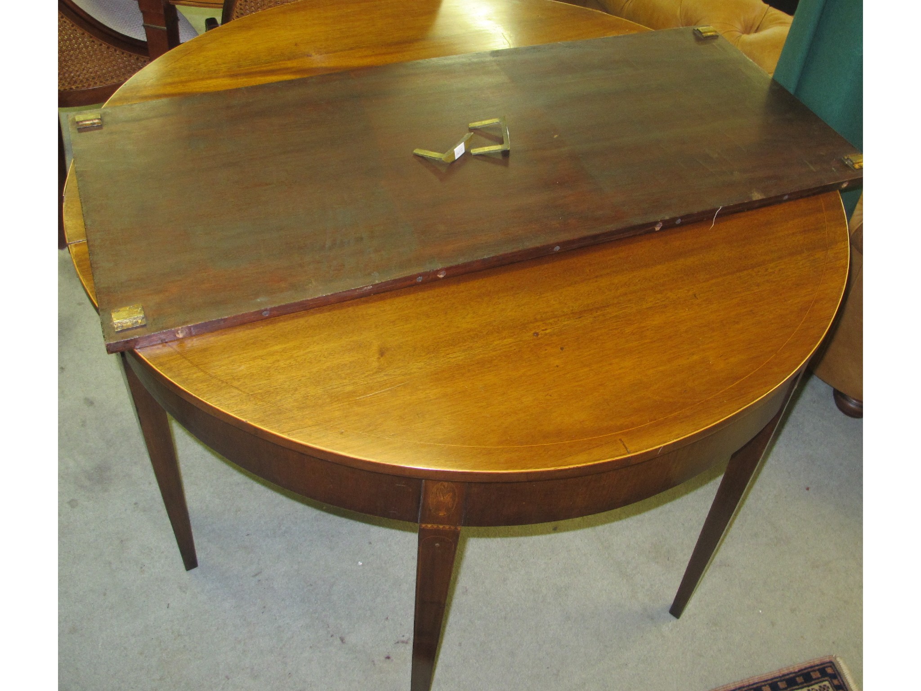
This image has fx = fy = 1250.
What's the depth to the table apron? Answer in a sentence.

The camera is 186 centimetres from the table apron.

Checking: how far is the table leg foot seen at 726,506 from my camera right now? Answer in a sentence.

That's 232 centimetres.

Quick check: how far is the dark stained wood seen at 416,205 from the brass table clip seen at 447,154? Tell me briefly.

About 13 centimetres apart.

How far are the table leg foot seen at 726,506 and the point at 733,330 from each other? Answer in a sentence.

I get 46 centimetres.

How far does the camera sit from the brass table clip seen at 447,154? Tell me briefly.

Looks like 215 centimetres.

